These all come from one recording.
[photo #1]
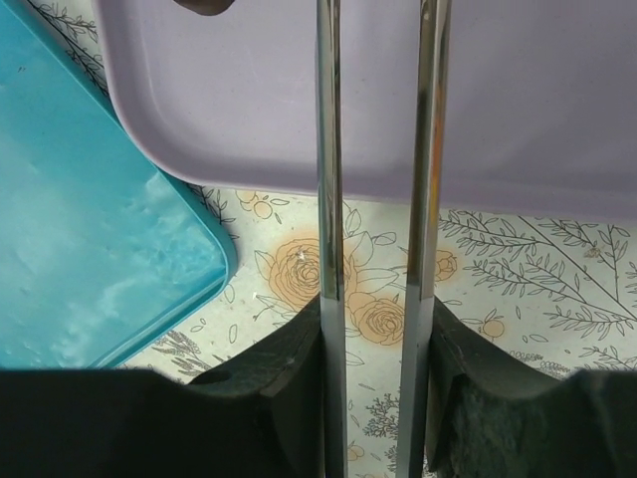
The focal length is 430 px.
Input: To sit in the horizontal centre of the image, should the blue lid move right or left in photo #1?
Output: right
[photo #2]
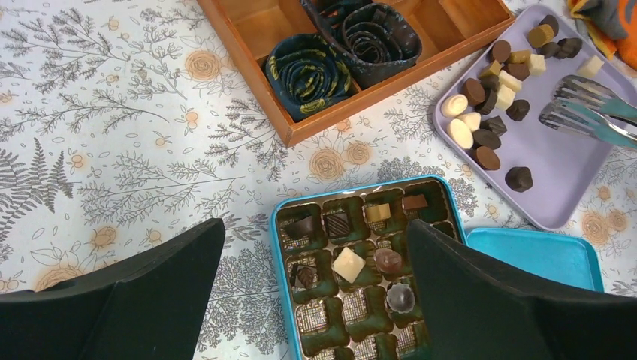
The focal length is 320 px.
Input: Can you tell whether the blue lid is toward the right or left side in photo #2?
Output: right
